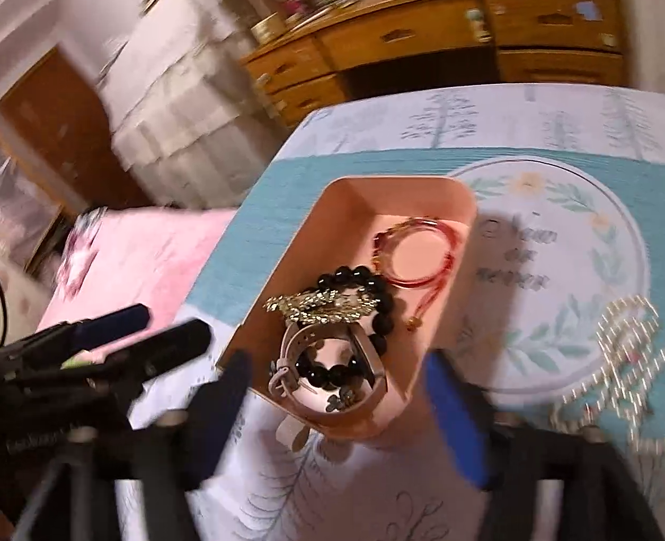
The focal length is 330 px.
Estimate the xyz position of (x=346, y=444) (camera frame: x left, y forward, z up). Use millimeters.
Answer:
(-8, 184, -110)

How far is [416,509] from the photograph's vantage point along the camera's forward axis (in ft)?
0.463

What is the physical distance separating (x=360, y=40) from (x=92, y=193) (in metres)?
2.996

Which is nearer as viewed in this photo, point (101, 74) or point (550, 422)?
point (550, 422)

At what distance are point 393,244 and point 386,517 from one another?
0.641 feet

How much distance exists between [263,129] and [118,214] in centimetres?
80.6

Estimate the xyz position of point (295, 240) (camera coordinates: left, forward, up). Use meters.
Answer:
(0.028, 0.242, 0.023)

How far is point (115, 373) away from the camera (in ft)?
0.309

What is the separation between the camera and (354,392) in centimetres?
19.4

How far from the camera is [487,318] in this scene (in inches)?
7.33

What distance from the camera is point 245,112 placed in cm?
114.6

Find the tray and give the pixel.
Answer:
[337,205]

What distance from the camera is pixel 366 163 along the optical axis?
33.6 cm

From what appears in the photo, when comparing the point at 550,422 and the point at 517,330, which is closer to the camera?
the point at 550,422

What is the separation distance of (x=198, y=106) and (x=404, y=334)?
4.330 ft

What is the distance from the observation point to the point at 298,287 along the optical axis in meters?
0.246

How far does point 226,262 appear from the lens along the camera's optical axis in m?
0.358
